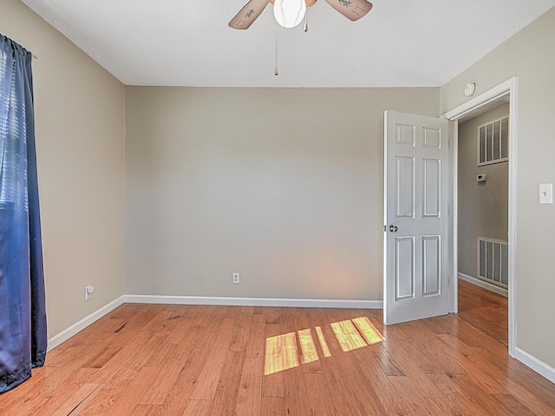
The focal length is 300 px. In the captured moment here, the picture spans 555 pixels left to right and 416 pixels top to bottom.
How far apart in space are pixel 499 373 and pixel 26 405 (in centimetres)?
294

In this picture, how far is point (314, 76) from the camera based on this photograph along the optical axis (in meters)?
3.07

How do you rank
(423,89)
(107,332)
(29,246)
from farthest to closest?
1. (423,89)
2. (107,332)
3. (29,246)

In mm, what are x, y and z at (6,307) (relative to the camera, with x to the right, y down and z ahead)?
(-1635, 597, 1810)

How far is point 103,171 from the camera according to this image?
3.02m

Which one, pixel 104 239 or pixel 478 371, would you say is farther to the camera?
pixel 104 239

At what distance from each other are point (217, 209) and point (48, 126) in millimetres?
1676

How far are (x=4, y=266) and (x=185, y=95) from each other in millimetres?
2354

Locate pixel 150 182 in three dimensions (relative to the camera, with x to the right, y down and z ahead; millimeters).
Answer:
(-1440, -295, 3423)

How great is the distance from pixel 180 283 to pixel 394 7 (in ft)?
10.6

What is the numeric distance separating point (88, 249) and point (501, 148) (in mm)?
4902

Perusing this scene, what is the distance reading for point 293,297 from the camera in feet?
11.1

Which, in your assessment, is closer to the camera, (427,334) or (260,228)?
(427,334)

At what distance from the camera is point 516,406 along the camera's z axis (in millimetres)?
1718

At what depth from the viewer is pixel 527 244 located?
85.9 inches

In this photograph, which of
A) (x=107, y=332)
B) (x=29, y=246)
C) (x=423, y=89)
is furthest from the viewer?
(x=423, y=89)

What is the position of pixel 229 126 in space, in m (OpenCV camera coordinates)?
(-0.55, -0.92, 3.39)

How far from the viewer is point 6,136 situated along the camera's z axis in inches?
71.2

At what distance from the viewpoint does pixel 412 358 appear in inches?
88.4

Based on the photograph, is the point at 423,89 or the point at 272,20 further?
the point at 423,89

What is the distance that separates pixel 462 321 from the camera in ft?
9.75

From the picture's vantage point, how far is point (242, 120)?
339 cm

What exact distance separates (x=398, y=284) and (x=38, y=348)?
2.94m
